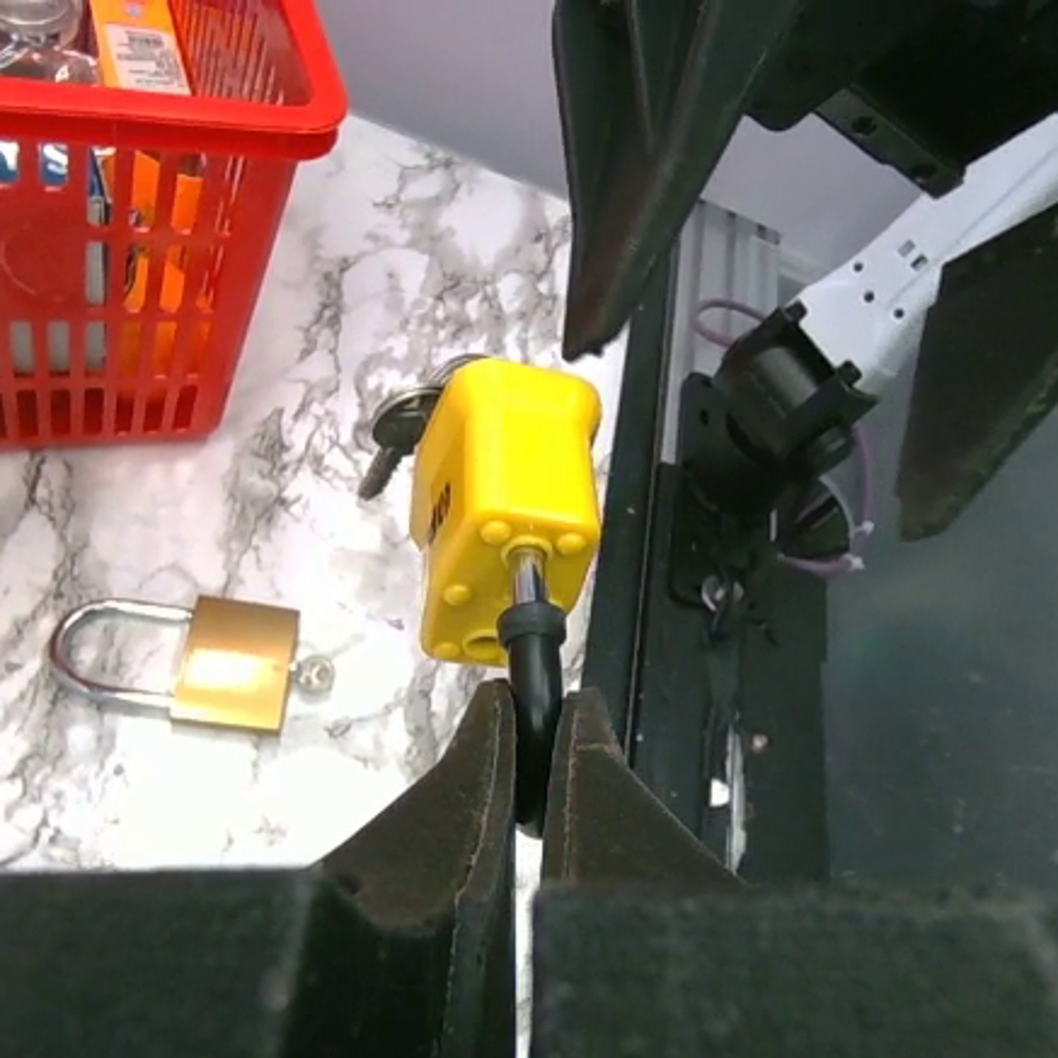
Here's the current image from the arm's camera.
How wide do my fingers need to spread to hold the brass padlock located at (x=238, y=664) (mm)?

61 mm.

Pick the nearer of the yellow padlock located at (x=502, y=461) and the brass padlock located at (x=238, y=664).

The yellow padlock.

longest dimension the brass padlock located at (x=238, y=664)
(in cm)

13.0 cm.

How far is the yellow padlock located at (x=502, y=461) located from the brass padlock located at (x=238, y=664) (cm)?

34.9 cm.

